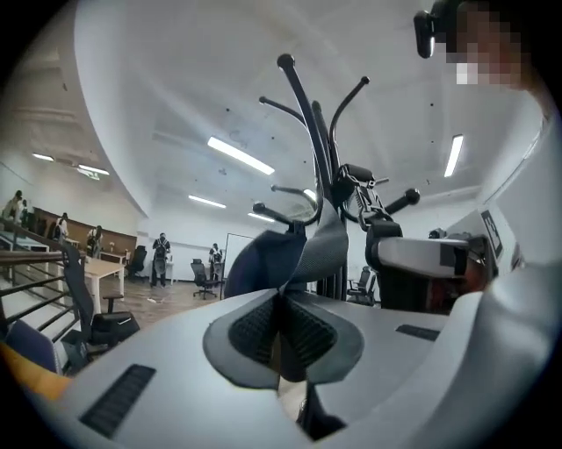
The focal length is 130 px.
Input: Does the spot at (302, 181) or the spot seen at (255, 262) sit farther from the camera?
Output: The spot at (302, 181).
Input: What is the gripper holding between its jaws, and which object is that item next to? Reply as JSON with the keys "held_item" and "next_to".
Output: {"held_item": "grey strap or piece of fabric", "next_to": "black rack with curved hooks"}
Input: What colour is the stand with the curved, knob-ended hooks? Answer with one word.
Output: Black
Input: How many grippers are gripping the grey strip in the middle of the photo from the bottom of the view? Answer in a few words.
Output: One gripper
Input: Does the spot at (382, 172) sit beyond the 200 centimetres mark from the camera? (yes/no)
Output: Yes.
